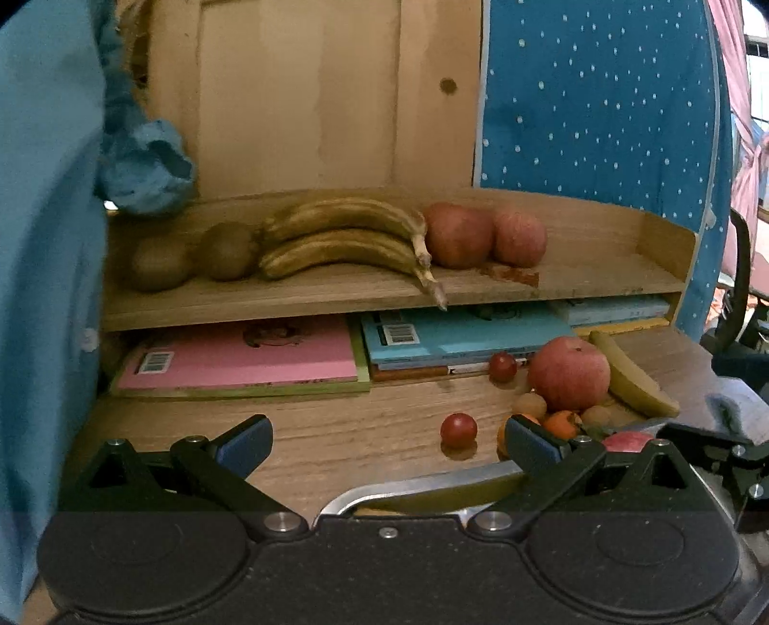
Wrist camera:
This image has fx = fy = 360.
Q: Which word should go in the gap of 'in real life, the cherry tomato at [457, 428] is ___ than the red apple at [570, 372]', bigger or smaller?
A: smaller
Q: Pushing it away from the image centre, which direction does the red apple go: left or right?
A: right
Q: Held up at the same distance, which would hide a smaller area of the wall behind it, the red apple or the cherry tomato at [457, 428]?
A: the cherry tomato
Q: Turning the image 90 degrees clockwise, in which half would the banana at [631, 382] land, top or bottom?
A: bottom
Q: Looking from the camera, where would a wedge on the cherry tomato at [457, 428] stop it from drifting sideways into the banana, left or right?
A: right
